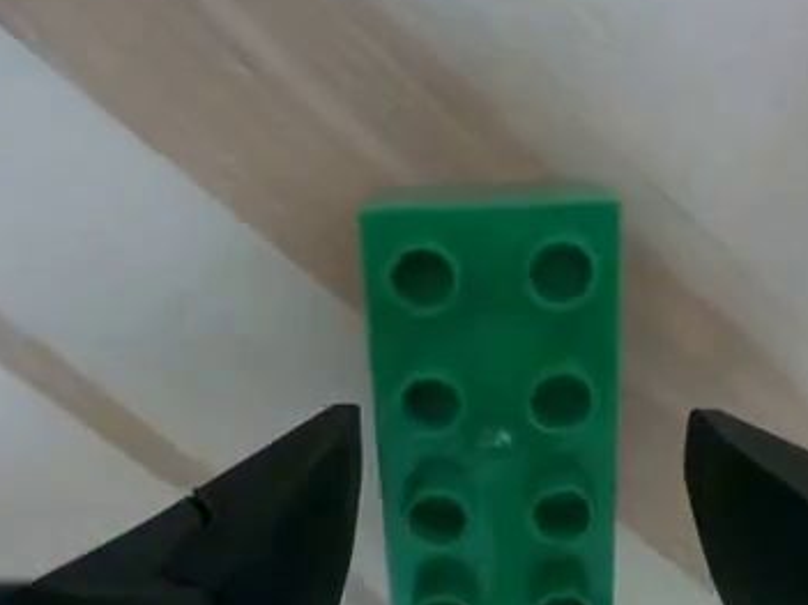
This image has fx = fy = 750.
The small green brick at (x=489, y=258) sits 92 mm from the camera.
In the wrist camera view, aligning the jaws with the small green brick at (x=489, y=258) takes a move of 7 mm left and 29 mm up.
